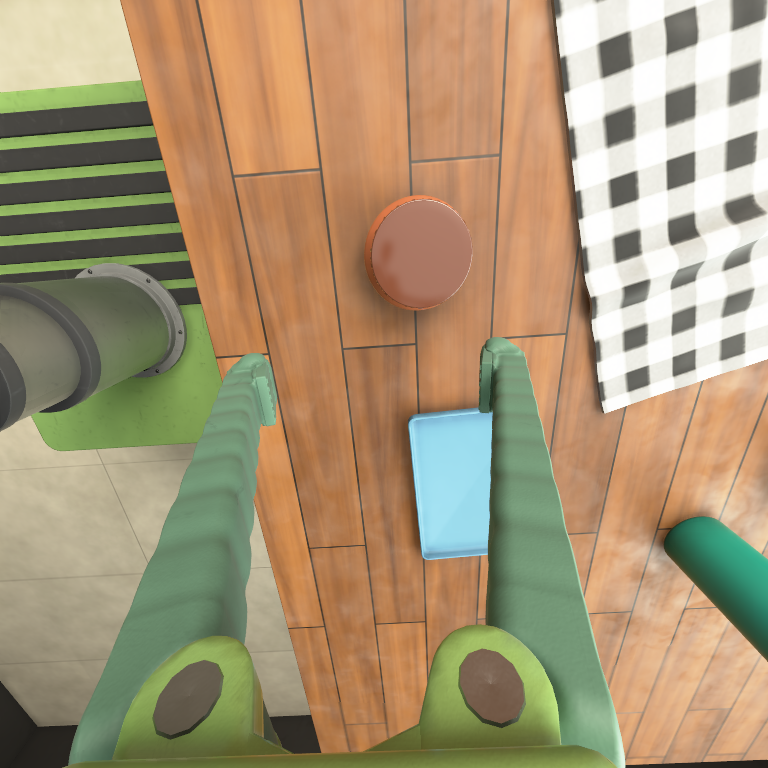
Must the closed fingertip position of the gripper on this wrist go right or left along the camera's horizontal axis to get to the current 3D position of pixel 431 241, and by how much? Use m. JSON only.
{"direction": "right", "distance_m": 0.043}

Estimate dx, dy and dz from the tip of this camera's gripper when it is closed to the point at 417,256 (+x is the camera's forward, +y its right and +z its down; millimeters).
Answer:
(31, 32, -93)

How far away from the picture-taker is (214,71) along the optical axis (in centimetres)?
27.1

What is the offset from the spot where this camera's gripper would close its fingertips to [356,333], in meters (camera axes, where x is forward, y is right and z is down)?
(0.118, -0.024, -0.045)

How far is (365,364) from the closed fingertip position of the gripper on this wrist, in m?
0.133

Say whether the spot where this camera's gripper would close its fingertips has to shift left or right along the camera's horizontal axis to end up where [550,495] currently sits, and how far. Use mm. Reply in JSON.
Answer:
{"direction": "right", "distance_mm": 50}

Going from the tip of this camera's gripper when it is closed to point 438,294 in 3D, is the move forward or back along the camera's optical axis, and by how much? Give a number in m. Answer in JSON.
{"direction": "forward", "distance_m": 0.042}

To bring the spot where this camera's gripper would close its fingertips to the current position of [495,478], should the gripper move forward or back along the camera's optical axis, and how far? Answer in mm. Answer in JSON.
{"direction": "back", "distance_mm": 130}

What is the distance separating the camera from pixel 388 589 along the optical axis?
495 millimetres

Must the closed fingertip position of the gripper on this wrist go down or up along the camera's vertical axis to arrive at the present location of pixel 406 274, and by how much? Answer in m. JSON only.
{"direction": "up", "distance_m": 0.081}

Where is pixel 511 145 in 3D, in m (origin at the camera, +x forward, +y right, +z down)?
(0.291, 0.112, -0.209)

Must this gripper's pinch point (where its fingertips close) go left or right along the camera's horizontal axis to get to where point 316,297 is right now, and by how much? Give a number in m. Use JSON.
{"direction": "left", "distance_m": 0.063}

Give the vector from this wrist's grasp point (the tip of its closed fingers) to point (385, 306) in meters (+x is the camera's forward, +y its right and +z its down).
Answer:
(0.108, 0.007, -0.072)

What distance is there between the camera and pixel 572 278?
33.2cm

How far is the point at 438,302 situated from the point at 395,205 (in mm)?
88

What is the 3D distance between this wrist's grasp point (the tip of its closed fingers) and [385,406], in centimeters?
15.4

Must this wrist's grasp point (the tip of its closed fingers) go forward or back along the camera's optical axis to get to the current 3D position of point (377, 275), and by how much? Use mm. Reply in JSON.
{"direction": "forward", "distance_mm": 36}

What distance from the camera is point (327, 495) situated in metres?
0.431

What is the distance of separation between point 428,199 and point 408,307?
0.090 metres

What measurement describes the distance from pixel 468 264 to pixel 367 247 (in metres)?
0.088
